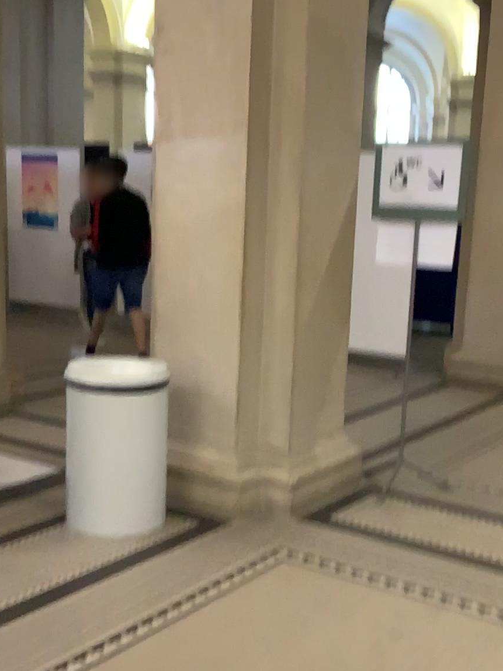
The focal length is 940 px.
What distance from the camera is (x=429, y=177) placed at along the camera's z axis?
479 centimetres

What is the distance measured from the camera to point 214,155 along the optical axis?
4384mm

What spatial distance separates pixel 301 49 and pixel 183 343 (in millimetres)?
1472

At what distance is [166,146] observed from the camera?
457 centimetres

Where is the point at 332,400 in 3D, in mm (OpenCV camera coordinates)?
(418, 336, 4814)

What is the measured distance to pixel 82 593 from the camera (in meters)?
3.56

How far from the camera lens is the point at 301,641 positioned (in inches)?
125

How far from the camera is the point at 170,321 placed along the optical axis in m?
4.62

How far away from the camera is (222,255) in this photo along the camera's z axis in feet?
14.5

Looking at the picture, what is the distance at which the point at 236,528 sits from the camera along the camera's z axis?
4310mm

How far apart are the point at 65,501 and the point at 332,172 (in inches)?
80.7

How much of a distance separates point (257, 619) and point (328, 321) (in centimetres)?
174

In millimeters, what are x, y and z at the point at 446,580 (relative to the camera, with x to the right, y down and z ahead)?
(795, 999, 3753)

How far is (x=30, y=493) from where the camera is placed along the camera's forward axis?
15.4ft

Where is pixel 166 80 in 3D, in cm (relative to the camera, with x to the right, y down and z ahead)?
(-40, -120, 452)

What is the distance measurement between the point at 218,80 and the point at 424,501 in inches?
90.4
